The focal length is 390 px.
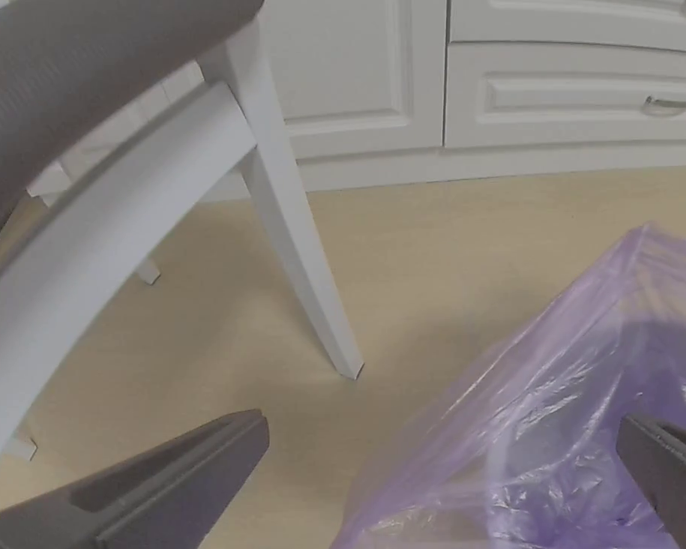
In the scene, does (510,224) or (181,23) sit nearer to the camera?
(181,23)

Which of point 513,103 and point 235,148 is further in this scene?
point 513,103

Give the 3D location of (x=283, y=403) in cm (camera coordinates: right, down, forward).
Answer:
(-7.6, 15.9, 48.4)

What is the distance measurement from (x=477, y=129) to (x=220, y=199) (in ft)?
1.546

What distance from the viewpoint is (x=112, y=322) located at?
0.601 metres

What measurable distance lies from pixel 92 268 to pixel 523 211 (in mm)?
601

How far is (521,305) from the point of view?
496 millimetres

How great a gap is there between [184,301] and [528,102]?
1.989 ft

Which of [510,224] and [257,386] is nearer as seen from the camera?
[257,386]

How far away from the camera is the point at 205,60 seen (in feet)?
0.549

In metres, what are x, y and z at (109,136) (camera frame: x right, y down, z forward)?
(-0.388, -0.208, 0.582)

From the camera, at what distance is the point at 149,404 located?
0.512m

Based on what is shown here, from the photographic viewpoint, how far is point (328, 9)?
41.5 cm

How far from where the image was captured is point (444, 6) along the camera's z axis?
0.397m

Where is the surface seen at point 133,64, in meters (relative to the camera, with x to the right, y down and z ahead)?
(-0.070, -0.063, 0.110)

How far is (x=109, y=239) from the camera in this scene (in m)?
0.147

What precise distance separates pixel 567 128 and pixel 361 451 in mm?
563

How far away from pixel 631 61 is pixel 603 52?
56 millimetres

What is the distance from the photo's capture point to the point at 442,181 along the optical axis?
2.143ft

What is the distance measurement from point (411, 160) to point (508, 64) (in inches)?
8.79

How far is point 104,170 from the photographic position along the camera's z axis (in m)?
0.137

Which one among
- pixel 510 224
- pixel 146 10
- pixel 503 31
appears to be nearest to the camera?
pixel 146 10

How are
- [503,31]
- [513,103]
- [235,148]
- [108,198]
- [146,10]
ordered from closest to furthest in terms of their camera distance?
1. [146,10]
2. [108,198]
3. [235,148]
4. [503,31]
5. [513,103]
